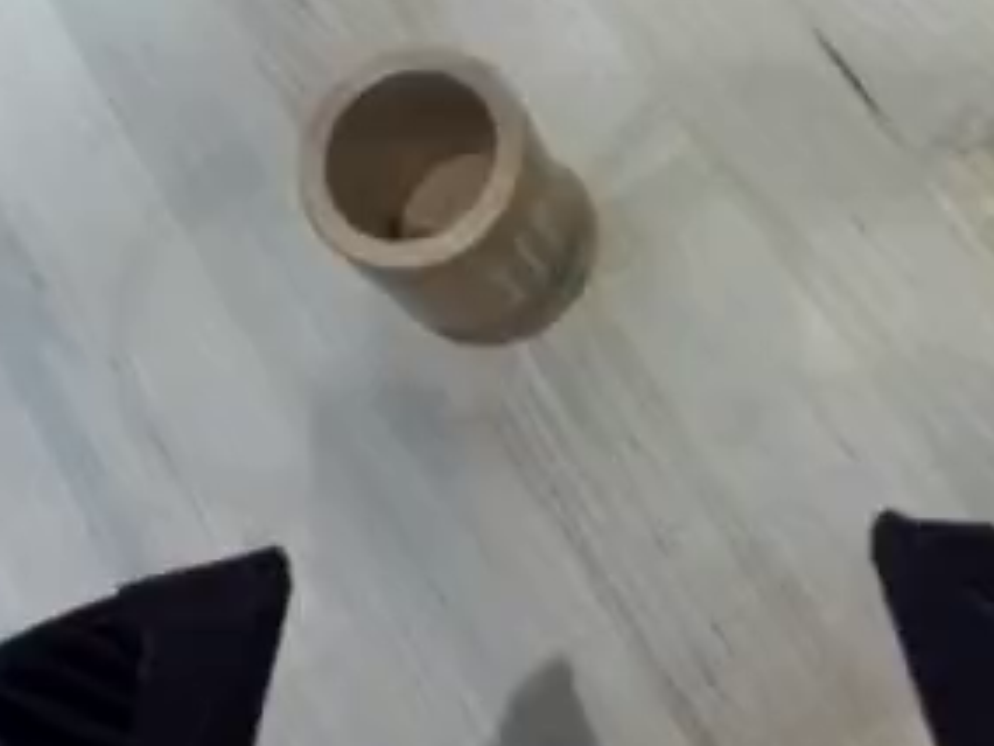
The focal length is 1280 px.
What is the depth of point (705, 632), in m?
0.328
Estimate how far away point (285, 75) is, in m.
0.387
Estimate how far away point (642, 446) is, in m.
0.341
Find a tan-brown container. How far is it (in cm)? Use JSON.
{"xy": [404, 187], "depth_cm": 34.7}
